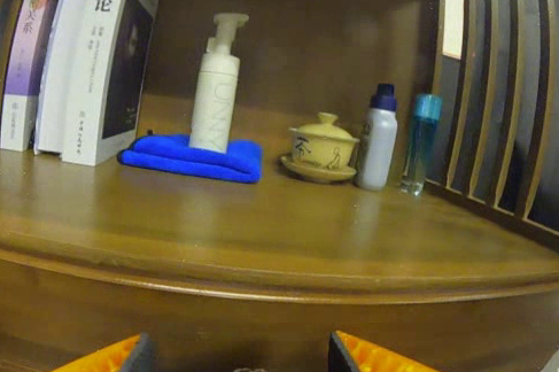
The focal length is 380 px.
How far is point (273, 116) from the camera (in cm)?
49.8
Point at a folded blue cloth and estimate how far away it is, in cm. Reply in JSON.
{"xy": [192, 157], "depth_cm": 35.0}
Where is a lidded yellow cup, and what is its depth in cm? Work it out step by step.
Position in the image: (323, 145)
Edge pixels: (292, 134), (353, 164)
Span in pixels = sqrt((353 - 292)^2 + (164 - 134)^2) = 68 px
Actual span ≈ 7.6 cm
Depth = focal length * actual span / span in pixels = 380 * 7.6 / 68 = 42.5 cm
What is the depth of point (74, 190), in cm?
24.6
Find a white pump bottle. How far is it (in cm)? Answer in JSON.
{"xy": [216, 86], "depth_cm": 38.0}
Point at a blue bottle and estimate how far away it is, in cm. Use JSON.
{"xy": [419, 141], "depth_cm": 43.3}
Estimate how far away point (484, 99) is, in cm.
36.0
